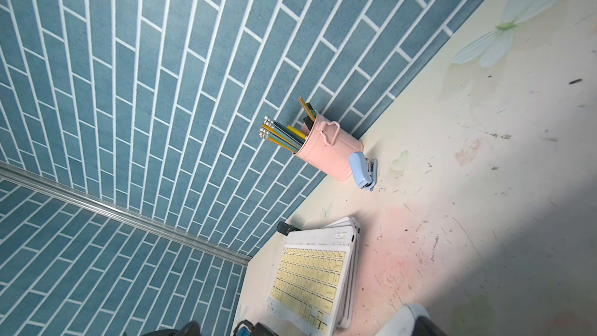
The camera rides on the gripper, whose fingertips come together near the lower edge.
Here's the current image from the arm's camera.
Ignoring left-right and up-down, how far ahead of the fingers along the gripper's pointing direction is the blue stapler at (362,165), in inches? No need to be exact. Spell it out. twelve inches
From the tips of the fingers, how far is it to the pink pen cup at (328,147), in inches? No need to be exact. Spell it out. fifteen inches
Follow the gripper's pointing line: does it get within 2 inches of the blue stapler at (362,165)? no
